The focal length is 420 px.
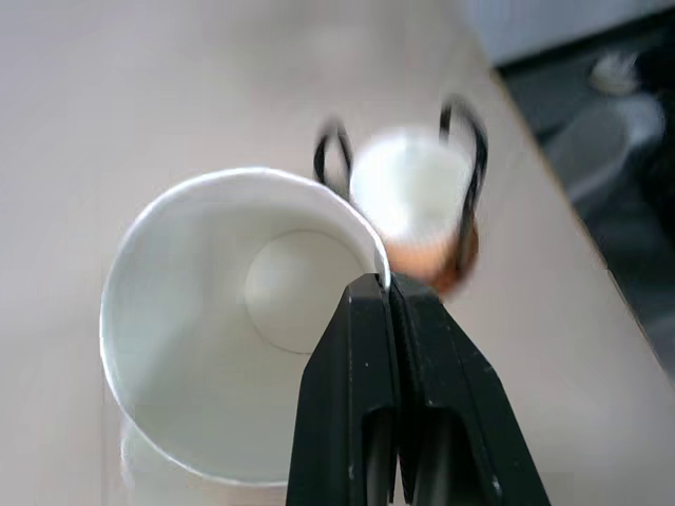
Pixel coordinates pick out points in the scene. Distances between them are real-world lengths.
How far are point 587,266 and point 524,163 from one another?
9.3 cm

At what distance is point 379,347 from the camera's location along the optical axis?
66mm

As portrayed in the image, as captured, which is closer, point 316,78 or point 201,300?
point 201,300

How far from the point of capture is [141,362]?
0.105 m

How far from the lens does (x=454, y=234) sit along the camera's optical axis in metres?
0.252

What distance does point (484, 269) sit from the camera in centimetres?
30.6

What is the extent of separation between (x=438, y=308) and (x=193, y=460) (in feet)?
0.208

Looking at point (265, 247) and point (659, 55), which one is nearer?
point (265, 247)

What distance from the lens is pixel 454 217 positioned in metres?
0.242

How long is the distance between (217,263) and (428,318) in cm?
9.2

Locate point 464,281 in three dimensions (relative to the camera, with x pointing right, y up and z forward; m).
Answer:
(0.094, -0.020, 0.306)

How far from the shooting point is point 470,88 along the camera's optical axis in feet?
1.193

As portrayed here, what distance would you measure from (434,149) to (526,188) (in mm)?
113

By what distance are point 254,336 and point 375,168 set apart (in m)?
0.144

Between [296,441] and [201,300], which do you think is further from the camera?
[201,300]

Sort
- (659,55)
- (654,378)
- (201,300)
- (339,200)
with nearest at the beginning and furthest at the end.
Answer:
1. (339,200)
2. (201,300)
3. (654,378)
4. (659,55)

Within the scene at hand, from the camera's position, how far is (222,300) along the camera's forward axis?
0.152m

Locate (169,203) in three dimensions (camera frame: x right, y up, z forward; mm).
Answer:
(-41, 13, 101)

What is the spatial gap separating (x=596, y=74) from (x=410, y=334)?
1137mm

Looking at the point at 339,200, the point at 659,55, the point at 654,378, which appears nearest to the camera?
the point at 339,200

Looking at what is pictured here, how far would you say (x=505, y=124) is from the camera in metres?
0.344

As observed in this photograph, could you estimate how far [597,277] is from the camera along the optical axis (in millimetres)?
291

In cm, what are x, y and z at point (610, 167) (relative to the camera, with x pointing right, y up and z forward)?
(30.8, 10.0, 46.3)
